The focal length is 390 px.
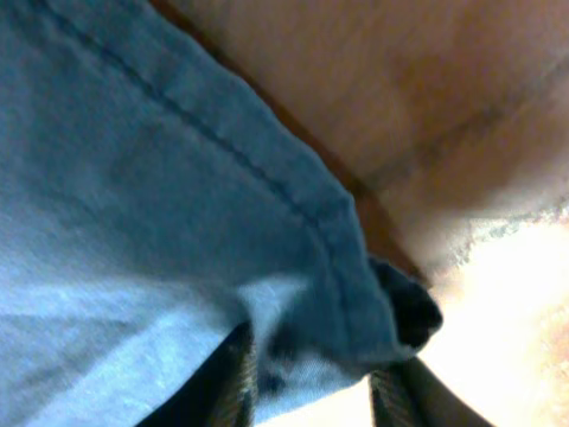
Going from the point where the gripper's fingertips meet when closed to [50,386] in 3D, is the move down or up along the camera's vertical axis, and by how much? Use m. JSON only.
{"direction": "down", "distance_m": 0.021}

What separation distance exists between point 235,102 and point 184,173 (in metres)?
0.02

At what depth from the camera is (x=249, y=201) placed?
0.07 meters

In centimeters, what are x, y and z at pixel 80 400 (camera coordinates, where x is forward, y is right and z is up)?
(12.8, -6.6, -6.0)

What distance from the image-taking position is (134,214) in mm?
80

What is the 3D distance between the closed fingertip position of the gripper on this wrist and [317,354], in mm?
9

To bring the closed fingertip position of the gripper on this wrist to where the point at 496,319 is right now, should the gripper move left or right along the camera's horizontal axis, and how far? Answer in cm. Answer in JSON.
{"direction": "right", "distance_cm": 4.1}

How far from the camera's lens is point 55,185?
80 mm

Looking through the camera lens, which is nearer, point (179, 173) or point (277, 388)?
point (179, 173)

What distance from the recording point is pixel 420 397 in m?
0.06

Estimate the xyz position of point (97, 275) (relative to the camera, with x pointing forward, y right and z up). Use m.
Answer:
(0.093, -0.044, -0.015)

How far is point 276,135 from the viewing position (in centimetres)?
6.5

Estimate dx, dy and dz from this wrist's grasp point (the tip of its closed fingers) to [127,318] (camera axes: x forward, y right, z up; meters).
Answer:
(0.007, -0.047, 0.007)

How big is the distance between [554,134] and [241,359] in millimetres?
70

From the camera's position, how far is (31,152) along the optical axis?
0.253 ft

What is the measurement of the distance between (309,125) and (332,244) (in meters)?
0.02

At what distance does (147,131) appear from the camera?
0.226 feet

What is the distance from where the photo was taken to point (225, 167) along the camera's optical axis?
7.0 centimetres

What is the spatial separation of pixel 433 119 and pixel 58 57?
0.201ft

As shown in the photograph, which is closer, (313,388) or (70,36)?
(70,36)

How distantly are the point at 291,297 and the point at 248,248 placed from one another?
0.01 metres

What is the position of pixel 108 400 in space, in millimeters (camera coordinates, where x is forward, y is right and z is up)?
(125, -56, -59)

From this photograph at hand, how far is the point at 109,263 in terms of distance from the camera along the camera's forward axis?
0.292ft

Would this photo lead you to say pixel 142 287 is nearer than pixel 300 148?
No

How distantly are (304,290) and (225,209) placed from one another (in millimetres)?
23
